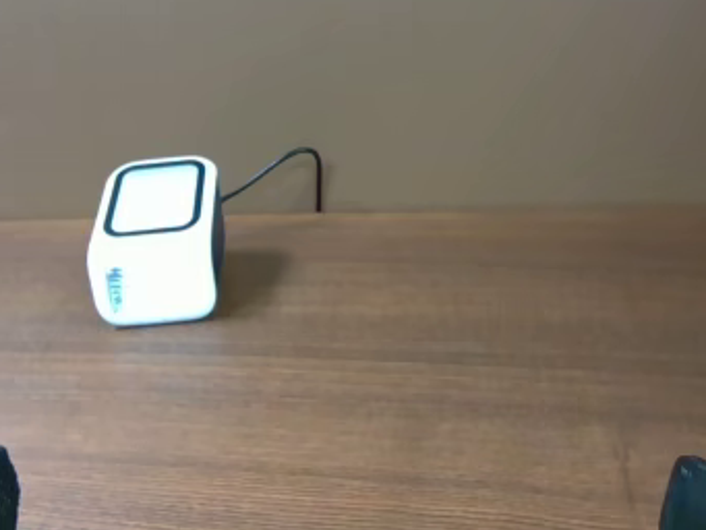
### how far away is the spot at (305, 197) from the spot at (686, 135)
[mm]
337 mm

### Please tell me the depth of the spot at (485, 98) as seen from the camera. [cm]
56.9 cm

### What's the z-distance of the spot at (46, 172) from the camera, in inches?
26.2 in

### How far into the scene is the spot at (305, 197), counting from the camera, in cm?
64.1 cm

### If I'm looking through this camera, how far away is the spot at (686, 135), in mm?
562 mm

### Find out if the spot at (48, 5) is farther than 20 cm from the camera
Yep

